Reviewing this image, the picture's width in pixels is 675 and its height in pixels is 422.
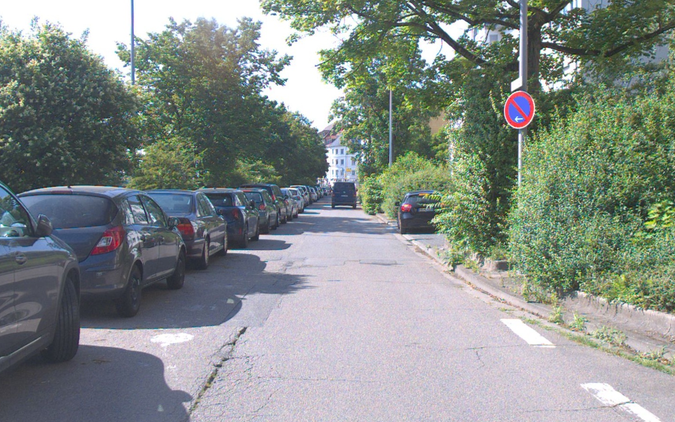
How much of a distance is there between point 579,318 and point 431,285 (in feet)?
13.5

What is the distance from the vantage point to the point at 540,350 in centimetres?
729

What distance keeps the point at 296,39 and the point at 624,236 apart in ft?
34.2

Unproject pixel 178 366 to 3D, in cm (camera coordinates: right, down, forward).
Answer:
(-136, 126, 657)

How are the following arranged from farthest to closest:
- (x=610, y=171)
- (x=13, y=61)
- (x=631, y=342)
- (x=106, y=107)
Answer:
(x=106, y=107)
(x=13, y=61)
(x=610, y=171)
(x=631, y=342)

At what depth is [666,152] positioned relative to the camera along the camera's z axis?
9295 mm

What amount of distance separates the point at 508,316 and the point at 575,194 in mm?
2135

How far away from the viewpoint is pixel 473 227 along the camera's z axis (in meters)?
14.4

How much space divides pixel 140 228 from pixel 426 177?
26849 millimetres

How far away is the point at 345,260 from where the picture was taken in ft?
53.8

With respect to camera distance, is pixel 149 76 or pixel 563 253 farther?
pixel 149 76

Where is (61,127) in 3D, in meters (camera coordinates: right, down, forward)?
(-4.40, -1.28, 12.26)

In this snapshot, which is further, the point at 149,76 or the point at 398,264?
the point at 149,76

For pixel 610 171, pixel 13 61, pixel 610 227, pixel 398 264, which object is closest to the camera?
pixel 610 227

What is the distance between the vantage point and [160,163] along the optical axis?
26.5m

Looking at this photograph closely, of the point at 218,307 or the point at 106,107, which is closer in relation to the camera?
the point at 218,307

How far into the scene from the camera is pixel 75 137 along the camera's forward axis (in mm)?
12612

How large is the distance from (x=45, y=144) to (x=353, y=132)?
5781cm

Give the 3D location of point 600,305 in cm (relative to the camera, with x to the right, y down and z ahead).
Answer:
(311, 106, 896)

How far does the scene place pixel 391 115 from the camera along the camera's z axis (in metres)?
44.6

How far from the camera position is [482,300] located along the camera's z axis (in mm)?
10614

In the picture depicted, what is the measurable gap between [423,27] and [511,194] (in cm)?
608

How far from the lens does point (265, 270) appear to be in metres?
14.3
